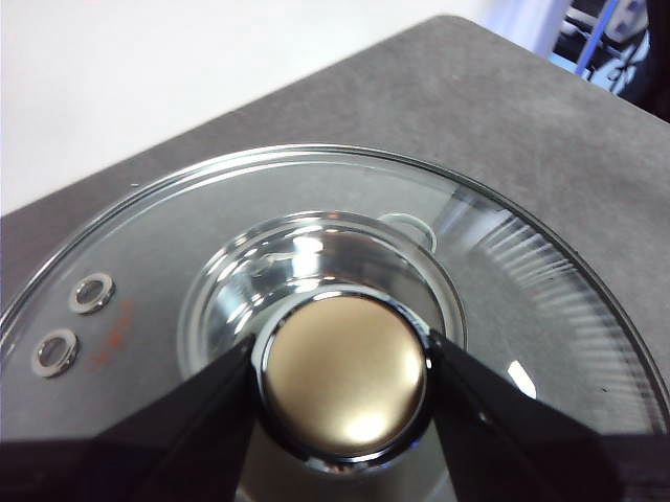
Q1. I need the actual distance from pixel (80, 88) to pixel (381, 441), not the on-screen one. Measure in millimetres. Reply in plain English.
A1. 647 mm

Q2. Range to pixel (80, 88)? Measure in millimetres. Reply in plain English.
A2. That's 596 mm.

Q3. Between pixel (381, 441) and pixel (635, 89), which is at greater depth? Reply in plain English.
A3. Pixel (635, 89), I'd say.

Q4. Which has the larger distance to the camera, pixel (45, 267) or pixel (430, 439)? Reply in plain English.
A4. Pixel (45, 267) is further away.

